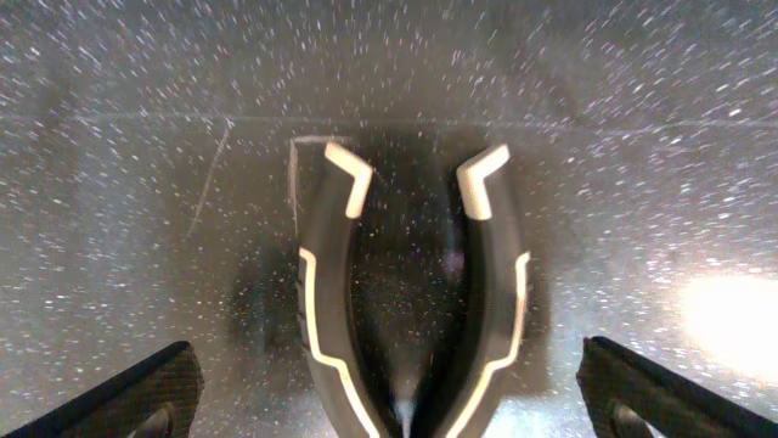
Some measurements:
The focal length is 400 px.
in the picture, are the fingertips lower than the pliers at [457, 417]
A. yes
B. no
B
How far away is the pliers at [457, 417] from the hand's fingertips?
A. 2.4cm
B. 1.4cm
A
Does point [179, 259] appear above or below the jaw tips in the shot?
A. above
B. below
A
